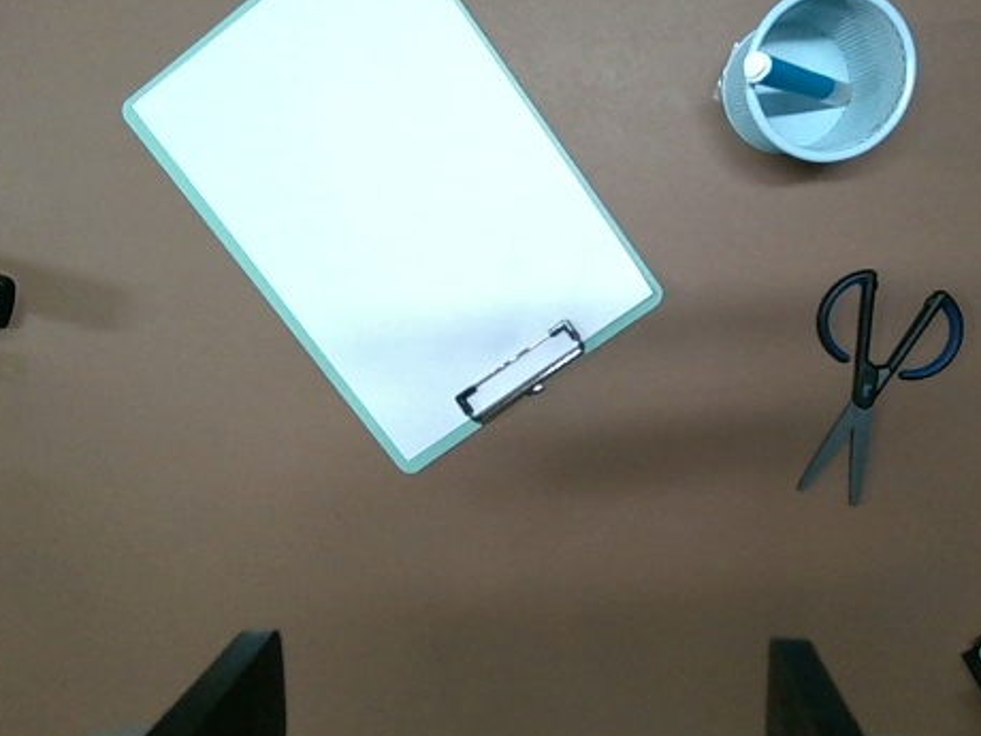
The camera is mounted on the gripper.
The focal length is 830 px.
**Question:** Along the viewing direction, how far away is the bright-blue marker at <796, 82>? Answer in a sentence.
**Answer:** The z-distance from the camera to the bright-blue marker at <796, 82> is 449 mm.

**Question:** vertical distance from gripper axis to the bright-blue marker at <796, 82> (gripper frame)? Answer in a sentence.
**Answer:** The TCP, moving up or down in the tool frame to center on the bright-blue marker at <796, 82>, needs to go 176 mm up.

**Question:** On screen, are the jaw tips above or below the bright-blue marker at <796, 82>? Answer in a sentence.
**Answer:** In the image, the jaw tips are below the bright-blue marker at <796, 82>.

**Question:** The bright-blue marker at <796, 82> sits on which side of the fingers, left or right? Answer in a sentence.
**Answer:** For alignment with the bright-blue marker at <796, 82>, the direction of travel is right.

